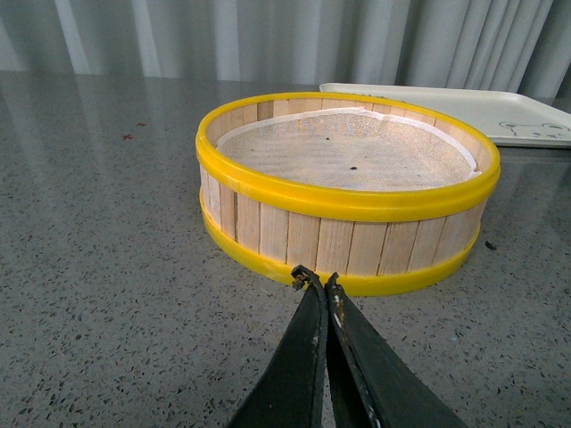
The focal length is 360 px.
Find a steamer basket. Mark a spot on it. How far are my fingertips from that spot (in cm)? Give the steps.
Where the fingertips would meet: pixel (316, 294), depth ≈ 10.2 cm
Steamer basket: pixel (391, 242), depth ≈ 19.3 cm
Forward = object depth − fingertip depth = 19.3 − 10.2 = 9.1 cm
Right of the fingertips ≈ 4.9 cm
Down from the fingertips ≈ -0.8 cm
Distance = √(forward² + right² + down²) = √(9.1² + 4.9² + (-0.8)²) = 10.4 cm
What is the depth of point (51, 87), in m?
0.61
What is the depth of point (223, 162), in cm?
20.6
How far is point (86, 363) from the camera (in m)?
0.16
